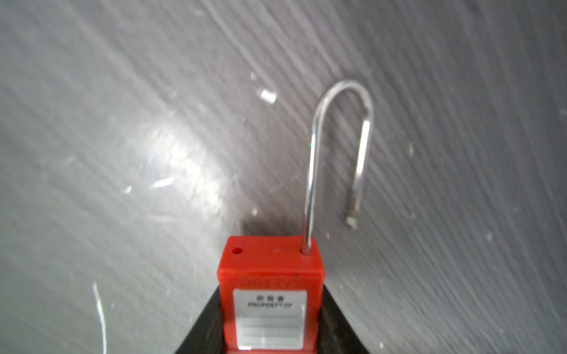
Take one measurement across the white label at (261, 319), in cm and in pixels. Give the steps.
True span: about 2.7 cm
Edge pixels: (235, 319), (305, 320)
Span in the image = sqrt((305 - 235)^2 + (320 - 319)^2) = 70 px
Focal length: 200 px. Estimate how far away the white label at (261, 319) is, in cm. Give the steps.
Distance = focal length * true span / span in the image = 200 * 2.7 / 70 = 7.7 cm
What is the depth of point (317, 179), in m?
0.086
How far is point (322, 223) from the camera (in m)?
0.094
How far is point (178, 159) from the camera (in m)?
0.084
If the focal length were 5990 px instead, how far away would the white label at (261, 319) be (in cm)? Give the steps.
Distance = focal length * true span / span in the image = 5990 * 2.7 / 70 = 231.0 cm
